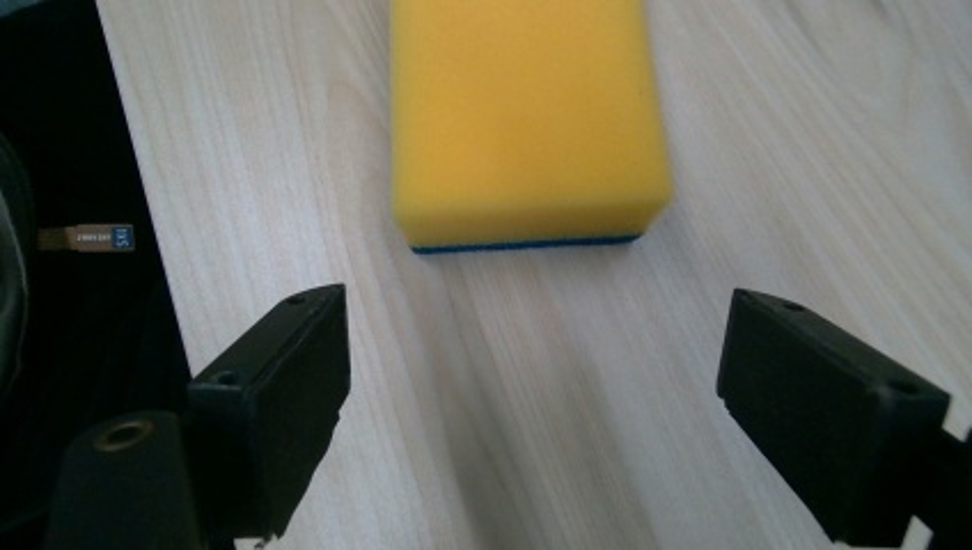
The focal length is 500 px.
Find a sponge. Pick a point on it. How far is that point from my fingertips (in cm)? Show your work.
Where the fingertips would meet: pixel (524, 313), depth ≈ 11.2 cm
Sponge: pixel (526, 113), depth ≈ 12.6 cm
Ahead = object depth − fingertip depth = 12.6 − 11.2 = 1.4 cm
Right of the fingertips ≈ 0.2 cm
Down from the fingertips ≈ -4.9 cm
Distance = √(ahead² + right² + down²) = √(1.4² + 0.2² + (-4.9)²) = 5.1 cm
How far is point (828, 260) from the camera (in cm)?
15.1
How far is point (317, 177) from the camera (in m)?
0.16
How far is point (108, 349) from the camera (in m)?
0.24
